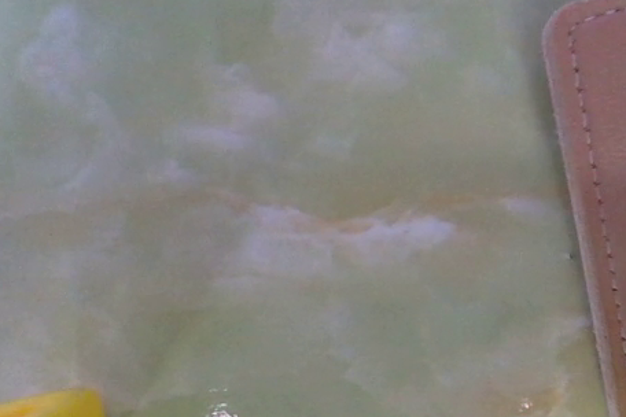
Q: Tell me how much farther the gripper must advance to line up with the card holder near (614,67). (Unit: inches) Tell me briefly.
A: Roughly 0.6 inches ahead of the tips.
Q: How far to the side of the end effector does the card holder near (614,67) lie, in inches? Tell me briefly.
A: I'd say 1.5 inches to the right.
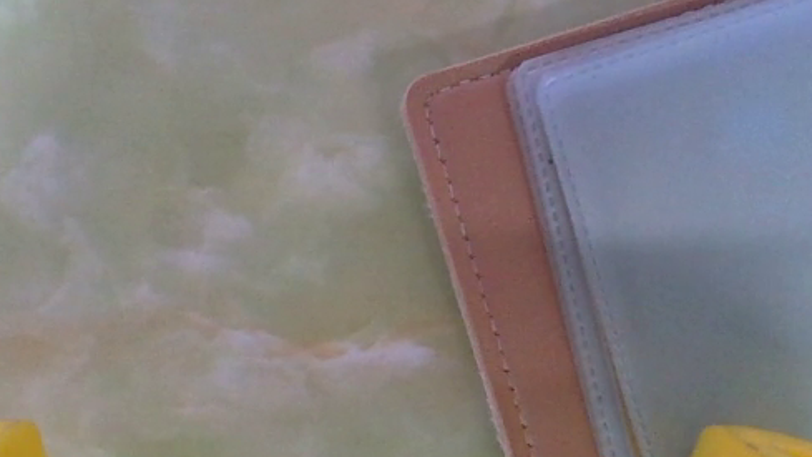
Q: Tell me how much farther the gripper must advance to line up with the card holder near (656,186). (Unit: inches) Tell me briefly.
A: Roughly 0.9 inches ahead of the tips.
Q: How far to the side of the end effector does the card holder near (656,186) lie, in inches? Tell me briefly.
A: I'd say 1.7 inches to the right.
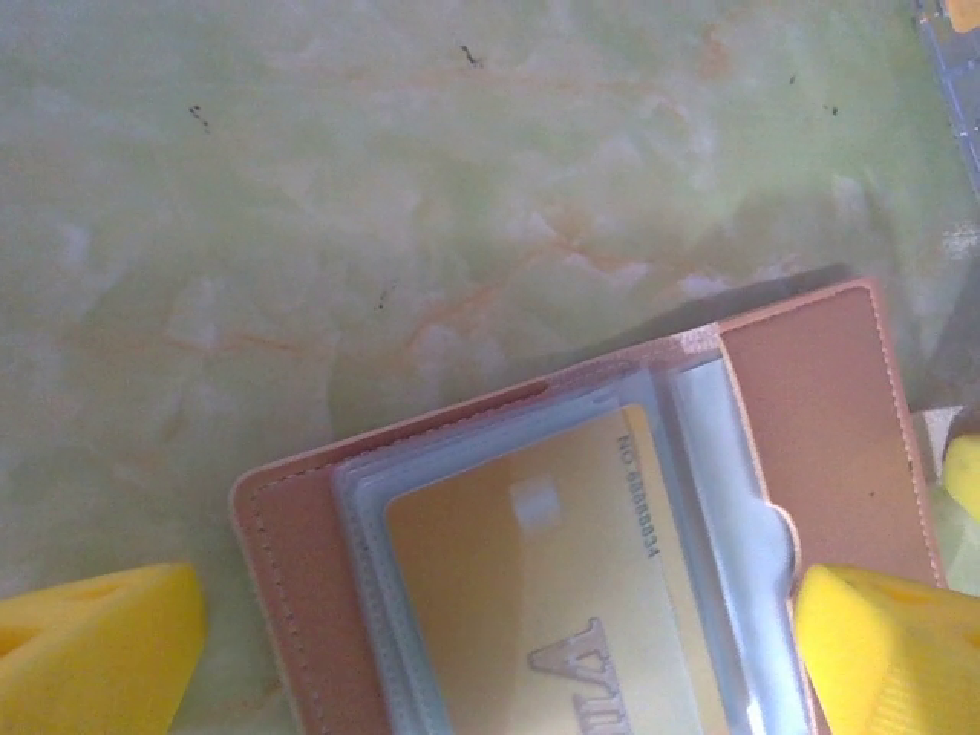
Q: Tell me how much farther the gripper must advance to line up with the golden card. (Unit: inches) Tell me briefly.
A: Roughly 0.4 inches ahead of the tips.
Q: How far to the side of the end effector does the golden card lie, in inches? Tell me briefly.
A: I'd say 0.3 inches to the right.
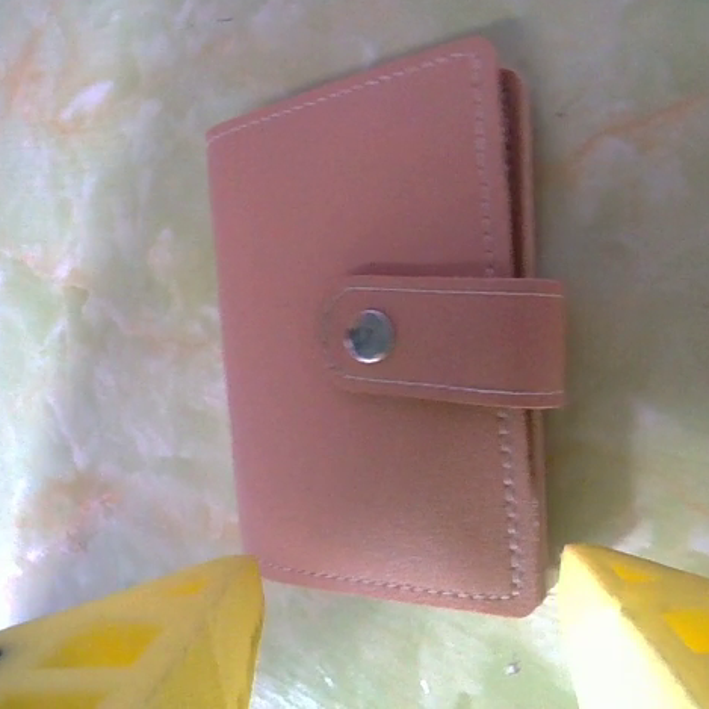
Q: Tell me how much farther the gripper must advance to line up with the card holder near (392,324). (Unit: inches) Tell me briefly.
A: Roughly 0.8 inches ahead of the tips.
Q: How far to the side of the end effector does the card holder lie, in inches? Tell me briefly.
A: I'd say 0.1 inches to the left.
